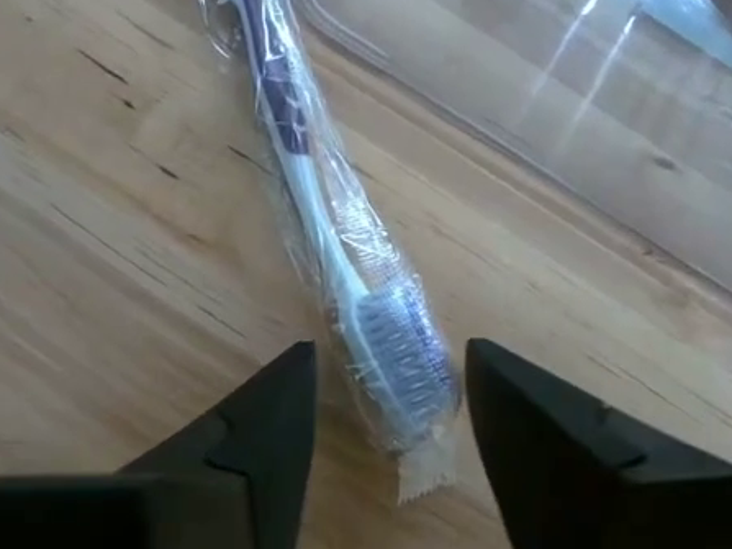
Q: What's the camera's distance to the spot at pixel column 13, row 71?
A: ~0.119 m.
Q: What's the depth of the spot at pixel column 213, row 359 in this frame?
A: ~0.116 m.
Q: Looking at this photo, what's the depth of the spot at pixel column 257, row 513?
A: ~0.062 m.
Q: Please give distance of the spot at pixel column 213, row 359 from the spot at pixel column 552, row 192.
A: ~0.091 m.
